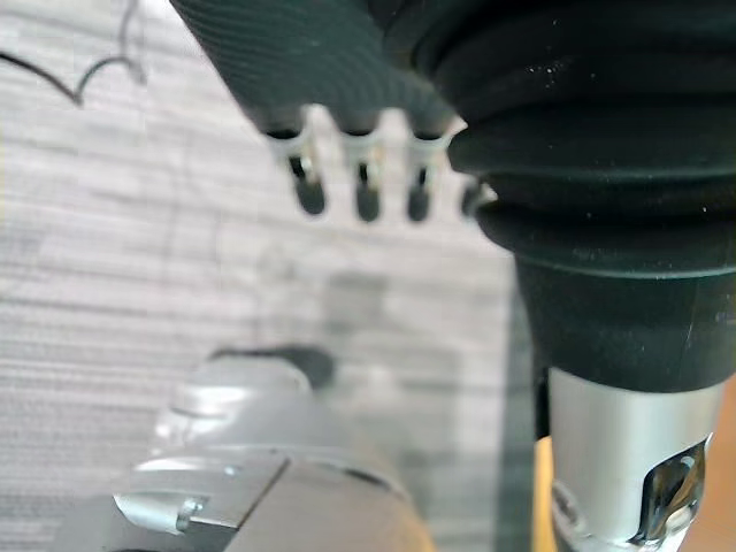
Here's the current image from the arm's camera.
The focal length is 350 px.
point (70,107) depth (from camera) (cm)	52.4
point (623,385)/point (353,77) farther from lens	point (353,77)
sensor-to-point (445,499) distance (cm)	60.9
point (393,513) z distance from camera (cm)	14.5
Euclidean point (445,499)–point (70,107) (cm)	87.2
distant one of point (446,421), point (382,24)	point (446,421)
